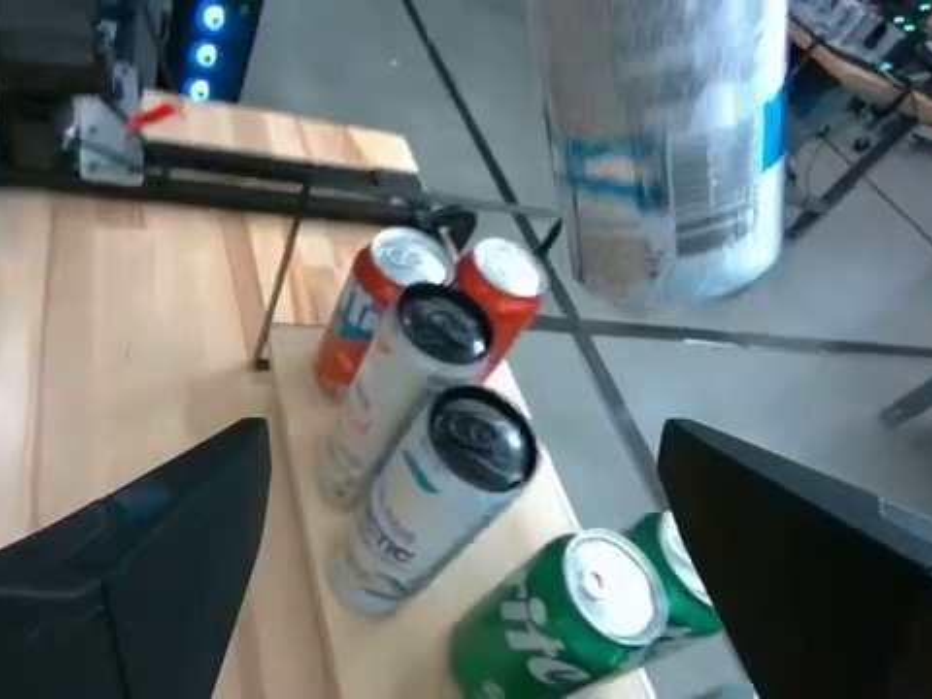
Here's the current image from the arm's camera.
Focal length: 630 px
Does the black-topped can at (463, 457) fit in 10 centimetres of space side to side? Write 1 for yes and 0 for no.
1
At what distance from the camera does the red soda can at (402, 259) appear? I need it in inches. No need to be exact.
Approx. 15 inches.
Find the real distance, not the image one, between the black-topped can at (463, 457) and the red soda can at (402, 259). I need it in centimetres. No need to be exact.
Approx. 16 centimetres.
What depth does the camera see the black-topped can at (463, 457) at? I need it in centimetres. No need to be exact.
Approx. 26 centimetres.
